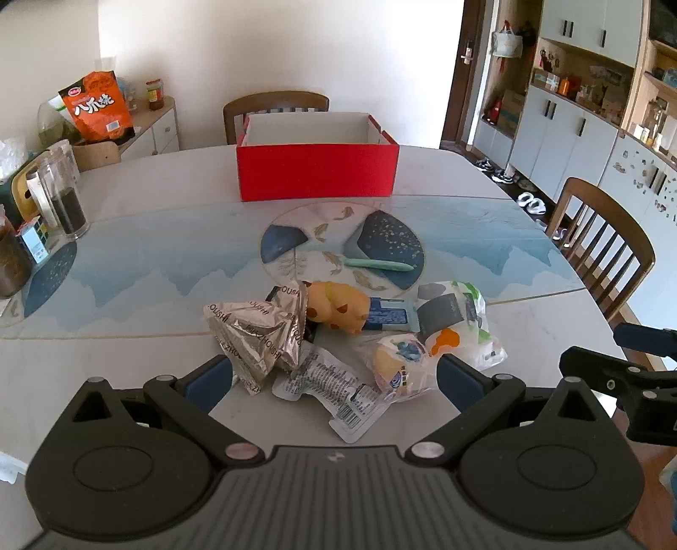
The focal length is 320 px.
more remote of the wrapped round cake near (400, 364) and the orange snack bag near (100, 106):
The orange snack bag
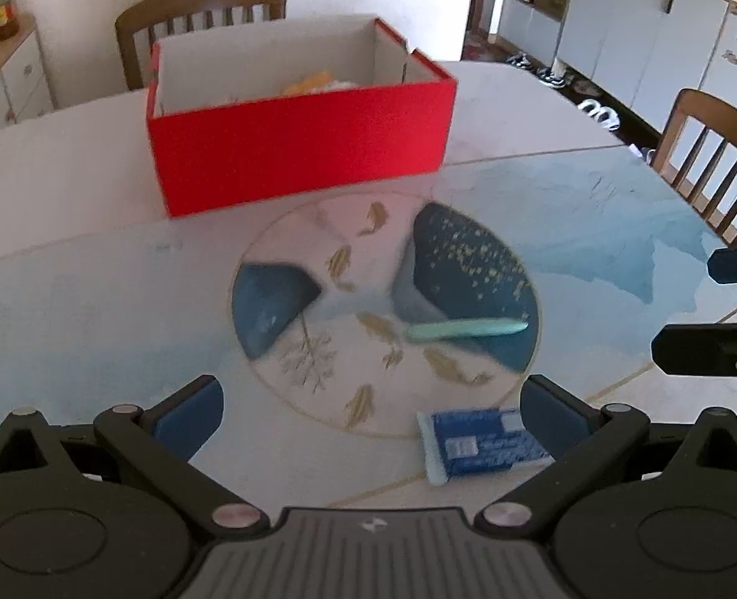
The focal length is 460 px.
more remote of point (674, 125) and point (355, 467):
Point (674, 125)
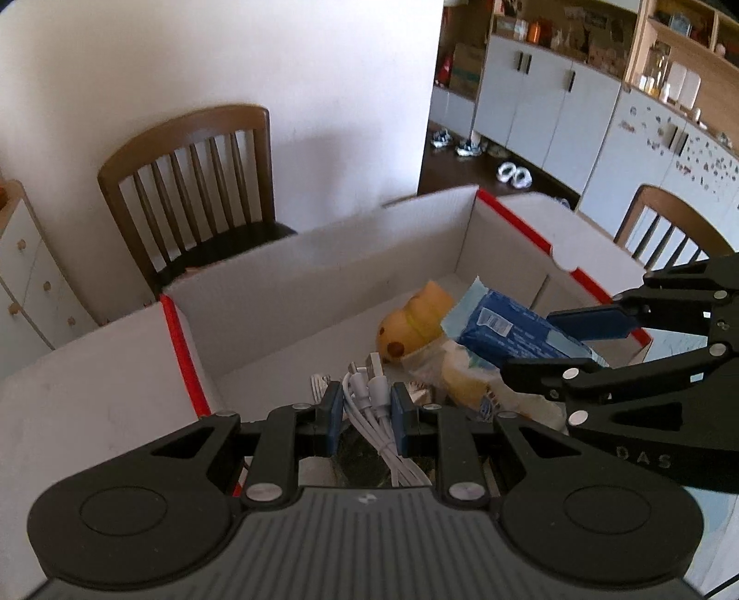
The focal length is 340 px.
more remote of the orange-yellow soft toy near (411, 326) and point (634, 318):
The orange-yellow soft toy near (411, 326)
